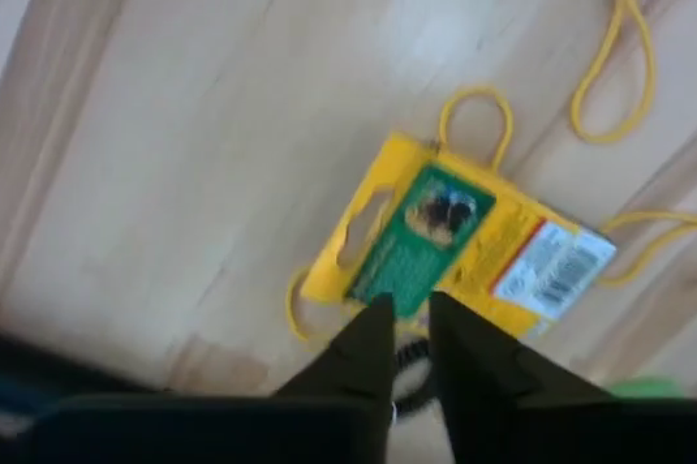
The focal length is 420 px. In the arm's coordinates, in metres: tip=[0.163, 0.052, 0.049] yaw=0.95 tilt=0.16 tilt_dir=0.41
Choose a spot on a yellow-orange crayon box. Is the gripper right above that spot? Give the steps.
Yellow-orange crayon box: pixel (457, 249)
Where the gripper would land: (386, 235)
Offset right in the image: about 0.026 m
Offset up in the image: about -0.006 m
Image right, in the arm's axes = (cos(yaw), sin(yaw)) = (cos(0.95), sin(0.95)) = (0.582, 0.813)
Image up, in the arm's axes = (-sin(yaw), cos(yaw)) = (-0.813, 0.582)
Move = offset right * image right + offset up * image up = 0.026 * (0.582, 0.813) + (-0.006) * (-0.813, 0.582) = (0.020, 0.018) m
New position = tip + move = (0.163, 0.052) + (0.020, 0.018) = (0.183, 0.070) m
Length of the move = sqrt(0.020^2 + 0.018^2) = 0.027 m
Lined up (within 0.02 m)? 0.027 >= 0.02, so no
